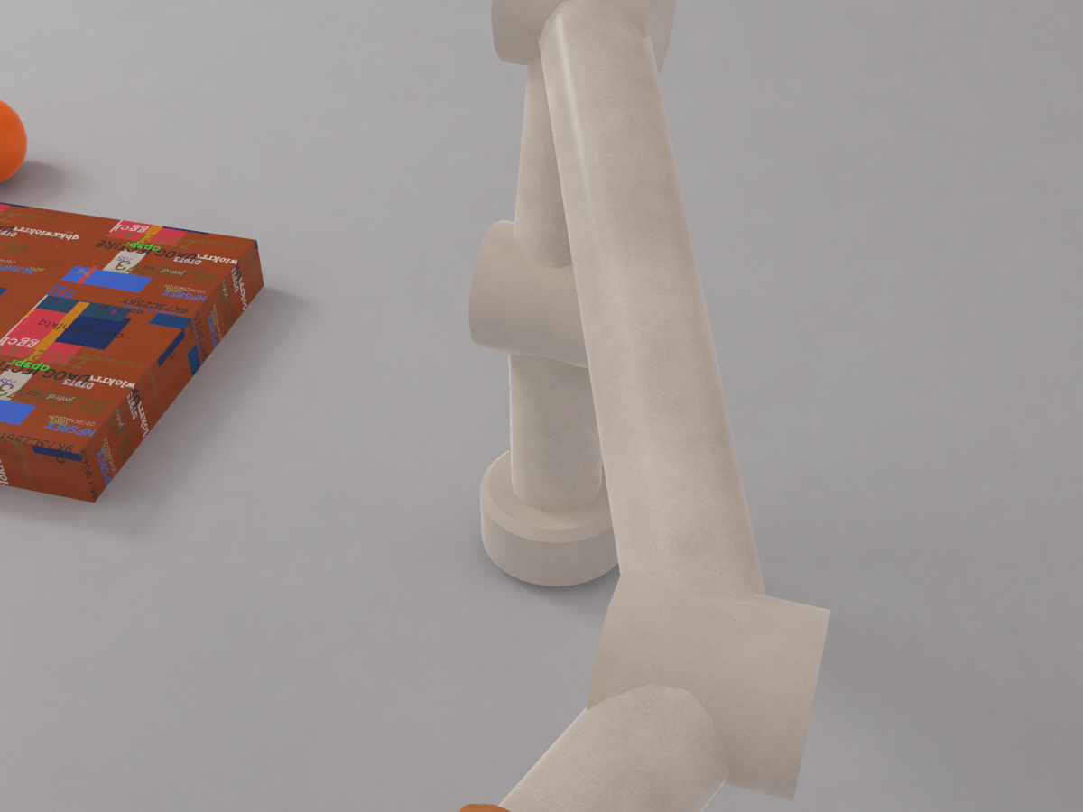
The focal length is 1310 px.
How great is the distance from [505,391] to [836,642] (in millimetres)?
227

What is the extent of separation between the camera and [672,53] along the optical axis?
1032 millimetres

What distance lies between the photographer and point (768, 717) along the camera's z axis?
334 millimetres

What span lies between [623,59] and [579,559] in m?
0.23

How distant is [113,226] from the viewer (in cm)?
76.7

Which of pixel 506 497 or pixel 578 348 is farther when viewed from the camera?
pixel 506 497

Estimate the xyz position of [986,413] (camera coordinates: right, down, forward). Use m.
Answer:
(0.231, 0.004, 0.682)

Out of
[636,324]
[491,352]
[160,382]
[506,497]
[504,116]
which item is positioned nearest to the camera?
[636,324]

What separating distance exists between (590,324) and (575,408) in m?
0.13

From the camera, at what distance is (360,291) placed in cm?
77.2

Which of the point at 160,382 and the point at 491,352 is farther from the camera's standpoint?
the point at 491,352

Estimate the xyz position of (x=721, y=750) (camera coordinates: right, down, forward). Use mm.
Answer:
(46, 88, 338)

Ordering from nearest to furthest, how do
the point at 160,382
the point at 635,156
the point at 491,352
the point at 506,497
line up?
the point at 635,156, the point at 506,497, the point at 160,382, the point at 491,352

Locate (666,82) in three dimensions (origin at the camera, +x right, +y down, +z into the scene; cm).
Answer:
(9.4, -24.4, 99.1)

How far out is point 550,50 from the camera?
0.46 metres

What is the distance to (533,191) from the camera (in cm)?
49.6

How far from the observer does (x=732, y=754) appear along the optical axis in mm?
339

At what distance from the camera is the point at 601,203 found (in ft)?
1.38

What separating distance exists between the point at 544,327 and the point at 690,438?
0.461 feet

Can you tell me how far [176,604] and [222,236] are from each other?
25.8cm

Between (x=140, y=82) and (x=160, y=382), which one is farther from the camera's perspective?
(x=140, y=82)

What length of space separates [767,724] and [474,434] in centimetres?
35.4

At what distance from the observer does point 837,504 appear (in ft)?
2.06
